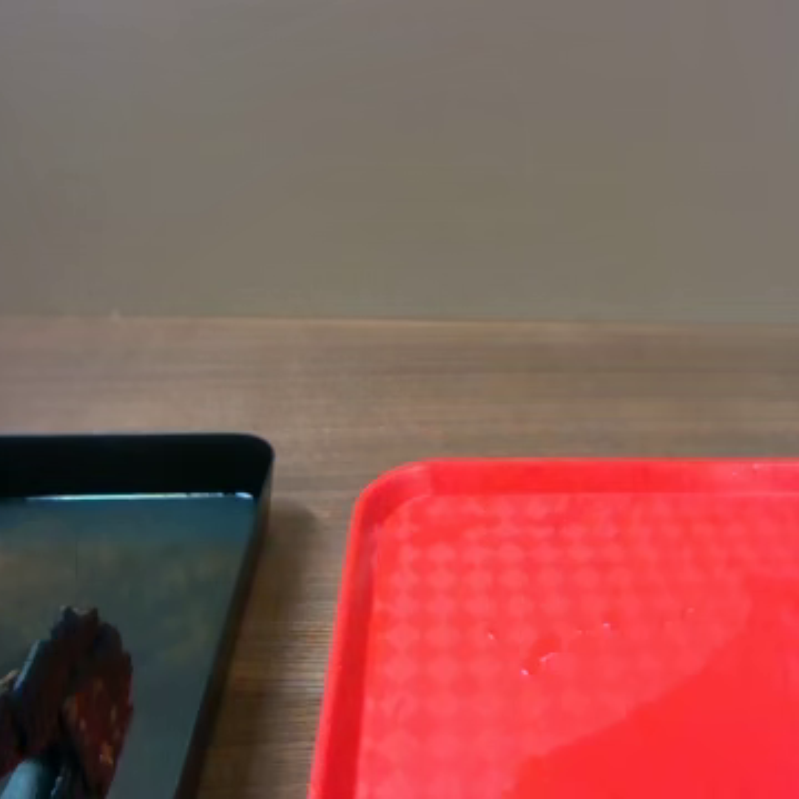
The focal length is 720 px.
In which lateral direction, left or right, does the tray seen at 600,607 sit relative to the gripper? Should be right.
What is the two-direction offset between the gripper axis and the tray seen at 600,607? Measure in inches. Move 2.1 inches to the right and 6.3 inches down.
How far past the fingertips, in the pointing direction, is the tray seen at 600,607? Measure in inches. It's 7.3 inches.
